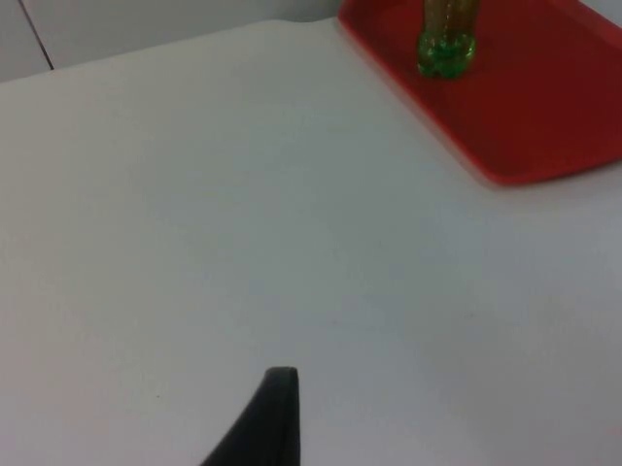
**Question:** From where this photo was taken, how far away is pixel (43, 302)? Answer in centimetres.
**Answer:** 48.7 cm

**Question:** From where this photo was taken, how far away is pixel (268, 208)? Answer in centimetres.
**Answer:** 53.9 cm

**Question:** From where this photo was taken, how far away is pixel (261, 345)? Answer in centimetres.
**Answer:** 44.9 cm

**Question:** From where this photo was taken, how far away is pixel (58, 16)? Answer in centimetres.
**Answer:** 66.0 cm

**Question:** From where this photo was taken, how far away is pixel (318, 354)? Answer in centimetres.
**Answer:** 44.1 cm

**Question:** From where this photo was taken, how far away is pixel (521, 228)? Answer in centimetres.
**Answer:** 50.7 cm

